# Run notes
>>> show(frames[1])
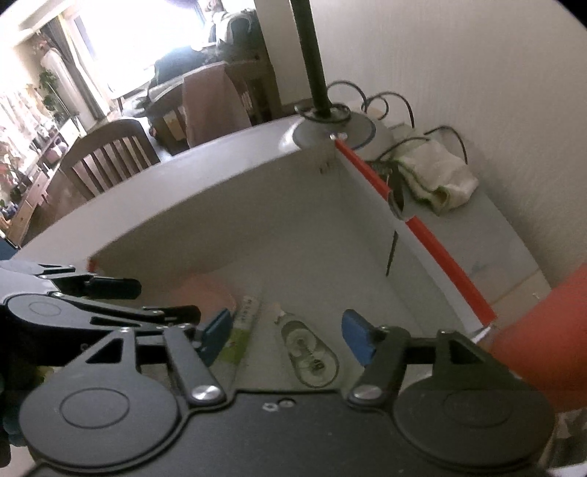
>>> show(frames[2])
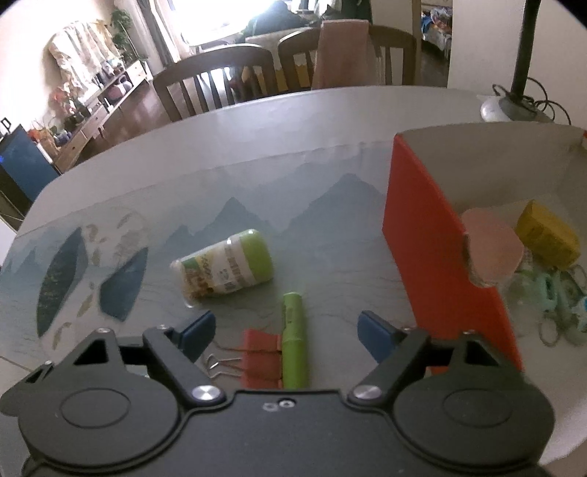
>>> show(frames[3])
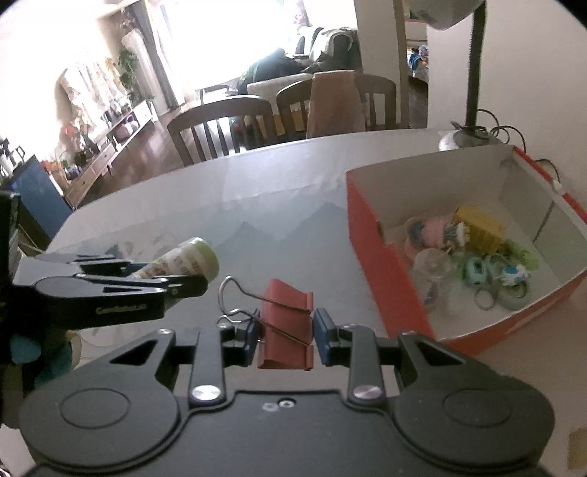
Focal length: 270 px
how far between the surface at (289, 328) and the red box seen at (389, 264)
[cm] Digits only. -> 10.8
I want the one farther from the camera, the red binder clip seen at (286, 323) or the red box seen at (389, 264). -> red box
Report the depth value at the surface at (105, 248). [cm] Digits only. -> 44.1
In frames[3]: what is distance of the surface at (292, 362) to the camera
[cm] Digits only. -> 12.2
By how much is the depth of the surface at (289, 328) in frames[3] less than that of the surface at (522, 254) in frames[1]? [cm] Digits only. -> 10.9
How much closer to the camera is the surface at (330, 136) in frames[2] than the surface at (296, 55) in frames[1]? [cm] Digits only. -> 116.7
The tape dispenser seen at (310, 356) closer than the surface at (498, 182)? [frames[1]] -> Yes
